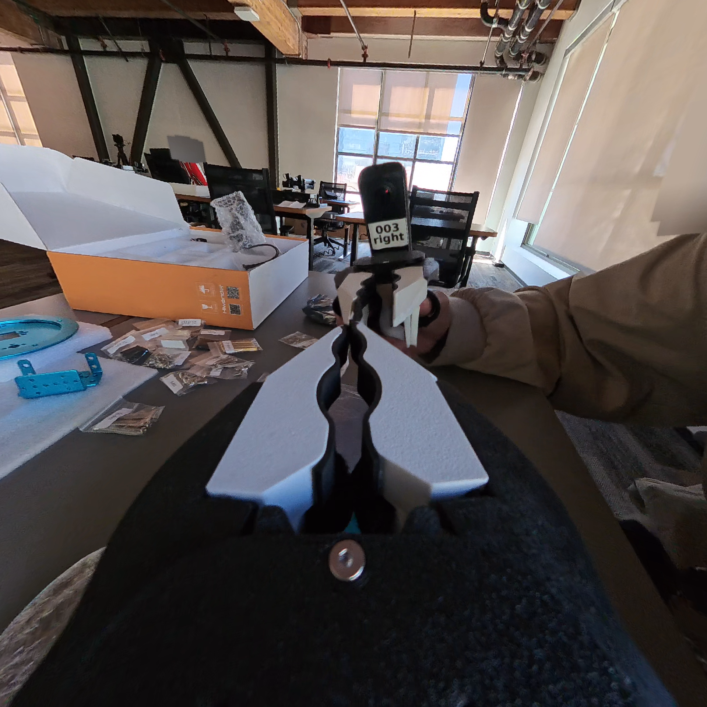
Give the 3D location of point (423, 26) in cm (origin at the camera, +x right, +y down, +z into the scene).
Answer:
(101.0, -473.2, 429.5)

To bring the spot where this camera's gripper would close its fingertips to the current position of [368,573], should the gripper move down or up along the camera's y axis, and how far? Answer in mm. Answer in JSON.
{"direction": "down", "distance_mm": 51}

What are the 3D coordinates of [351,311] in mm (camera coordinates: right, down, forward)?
(-1, -29, 205)

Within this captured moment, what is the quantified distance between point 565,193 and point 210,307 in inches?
168.96

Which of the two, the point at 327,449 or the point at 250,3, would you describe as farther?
the point at 250,3

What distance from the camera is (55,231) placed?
472mm

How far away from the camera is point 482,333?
0.356 metres

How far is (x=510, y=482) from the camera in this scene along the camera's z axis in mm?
66

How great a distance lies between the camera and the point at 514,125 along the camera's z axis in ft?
15.861

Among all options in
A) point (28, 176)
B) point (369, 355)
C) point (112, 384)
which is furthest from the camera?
point (28, 176)

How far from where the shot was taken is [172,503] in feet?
0.202

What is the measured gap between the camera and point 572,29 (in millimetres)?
3711

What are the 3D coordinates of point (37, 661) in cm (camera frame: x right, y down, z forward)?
(-13.5, 13.1, 12.6)

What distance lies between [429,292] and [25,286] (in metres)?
3.470

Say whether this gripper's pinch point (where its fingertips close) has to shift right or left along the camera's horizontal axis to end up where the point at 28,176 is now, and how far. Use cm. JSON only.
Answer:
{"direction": "left", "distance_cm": 66.8}

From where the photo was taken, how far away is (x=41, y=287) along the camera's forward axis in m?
2.417

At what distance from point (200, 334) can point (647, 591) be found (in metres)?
0.477

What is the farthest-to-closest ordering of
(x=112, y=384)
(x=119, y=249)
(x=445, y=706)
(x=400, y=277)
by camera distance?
(x=119, y=249) → (x=112, y=384) → (x=400, y=277) → (x=445, y=706)

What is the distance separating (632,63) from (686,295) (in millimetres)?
3995

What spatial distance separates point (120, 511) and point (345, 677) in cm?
22.6

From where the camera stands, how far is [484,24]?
4.185m

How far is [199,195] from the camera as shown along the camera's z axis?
249.7cm

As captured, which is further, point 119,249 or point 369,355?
point 119,249

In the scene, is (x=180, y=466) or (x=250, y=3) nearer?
(x=180, y=466)

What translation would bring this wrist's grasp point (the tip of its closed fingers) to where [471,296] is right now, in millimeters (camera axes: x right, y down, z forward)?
(145, -56, 213)

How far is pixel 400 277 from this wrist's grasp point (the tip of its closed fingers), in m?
0.111

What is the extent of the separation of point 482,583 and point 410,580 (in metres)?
0.011
